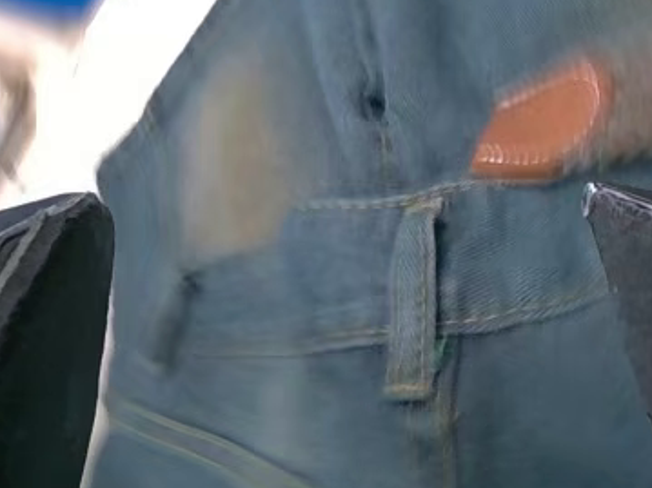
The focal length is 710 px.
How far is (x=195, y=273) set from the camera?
1.150 ft

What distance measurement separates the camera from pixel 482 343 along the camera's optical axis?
197mm

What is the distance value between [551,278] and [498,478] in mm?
53

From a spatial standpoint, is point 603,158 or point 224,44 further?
point 224,44

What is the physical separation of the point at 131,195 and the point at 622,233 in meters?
0.379

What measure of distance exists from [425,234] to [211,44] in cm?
23.0

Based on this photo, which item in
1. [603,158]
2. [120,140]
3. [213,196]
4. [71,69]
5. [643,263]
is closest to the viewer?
[643,263]

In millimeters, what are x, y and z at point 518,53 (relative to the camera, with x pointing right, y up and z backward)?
(59, 59, -217)

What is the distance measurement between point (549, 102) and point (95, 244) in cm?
15.2

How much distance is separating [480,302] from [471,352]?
0.047 ft

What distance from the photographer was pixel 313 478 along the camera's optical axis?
242 millimetres

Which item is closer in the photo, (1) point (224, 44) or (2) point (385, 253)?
(2) point (385, 253)

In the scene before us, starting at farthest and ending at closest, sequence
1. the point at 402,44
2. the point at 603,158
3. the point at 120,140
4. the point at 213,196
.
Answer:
the point at 120,140 > the point at 213,196 > the point at 402,44 > the point at 603,158

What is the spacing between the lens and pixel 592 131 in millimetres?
190

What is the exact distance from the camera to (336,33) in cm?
29.5

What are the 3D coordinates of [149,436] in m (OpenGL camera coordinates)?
(-0.087, -0.094, -0.352)

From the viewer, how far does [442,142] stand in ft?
0.757

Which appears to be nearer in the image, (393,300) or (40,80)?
(393,300)

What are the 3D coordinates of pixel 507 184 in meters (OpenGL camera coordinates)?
(0.052, 0.017, -0.206)

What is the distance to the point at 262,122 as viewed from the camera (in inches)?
13.22

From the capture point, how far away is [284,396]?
0.269 metres

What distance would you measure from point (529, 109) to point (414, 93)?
51mm

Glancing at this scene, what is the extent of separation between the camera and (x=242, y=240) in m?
0.323
